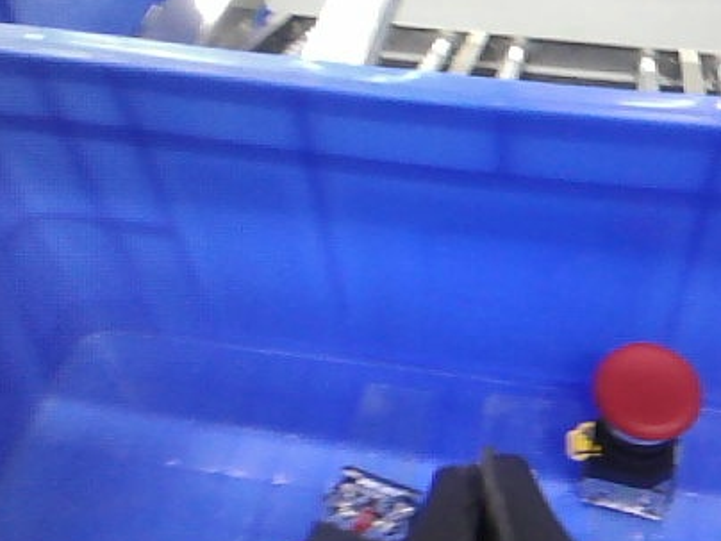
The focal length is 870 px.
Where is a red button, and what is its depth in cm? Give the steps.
Pixel: (646, 388)
Edge pixels: (595, 391), (700, 391)
Size in pixels = 700 - 595 = 105 px
Real size: about 3.5 cm
Depth = focal length * real size / size in pixels = 870 * 3.5 / 105 = 29.0 cm
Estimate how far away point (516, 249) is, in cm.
31.5
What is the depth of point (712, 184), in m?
0.278
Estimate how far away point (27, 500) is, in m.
0.349
